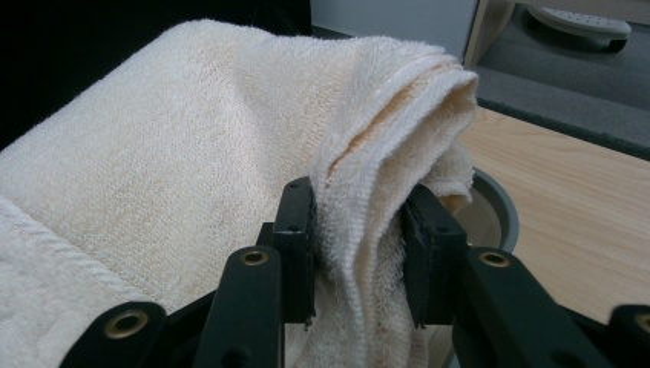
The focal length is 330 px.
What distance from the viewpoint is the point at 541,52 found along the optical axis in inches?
55.40

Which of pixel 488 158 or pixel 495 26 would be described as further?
pixel 495 26

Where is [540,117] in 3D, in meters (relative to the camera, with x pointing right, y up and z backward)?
(0.760, 0.233, -1.165)

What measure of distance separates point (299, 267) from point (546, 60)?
1677 millimetres

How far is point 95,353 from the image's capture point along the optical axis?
48mm

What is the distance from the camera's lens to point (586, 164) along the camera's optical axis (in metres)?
0.298

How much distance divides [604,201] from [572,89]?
4.114 ft

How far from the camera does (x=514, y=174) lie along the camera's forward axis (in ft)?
0.975

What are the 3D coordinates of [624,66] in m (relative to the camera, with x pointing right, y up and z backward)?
(1.177, 0.458, -1.299)

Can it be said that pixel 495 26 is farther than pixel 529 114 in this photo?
Yes

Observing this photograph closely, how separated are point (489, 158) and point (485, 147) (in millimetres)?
14

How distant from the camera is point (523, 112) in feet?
3.895

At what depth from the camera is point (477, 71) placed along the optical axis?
1360mm

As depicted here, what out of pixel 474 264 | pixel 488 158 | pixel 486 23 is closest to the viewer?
pixel 474 264

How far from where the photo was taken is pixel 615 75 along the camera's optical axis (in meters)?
1.272

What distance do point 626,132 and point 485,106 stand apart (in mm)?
439

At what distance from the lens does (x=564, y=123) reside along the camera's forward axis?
1.138m

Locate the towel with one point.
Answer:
(192, 177)
